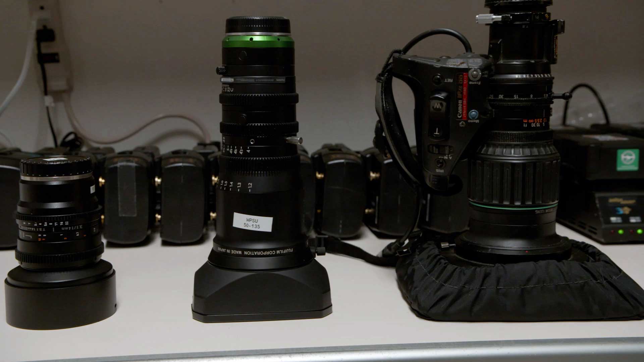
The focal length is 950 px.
the zoom ring at [515, 175] depth value: 879 millimeters
the spot at [238, 83] distance to camera: 856 millimeters
direct distance the zoom ring at [515, 175]–the green lens ring at [514, 208]: 31 millimeters
the small cine lens at [58, 248] depth (from camera): 834 millimeters
the green lens ring at [514, 208] depth from viewpoint: 886 millimeters
the telephoto lens at [259, 187] camera depth: 857 millimeters
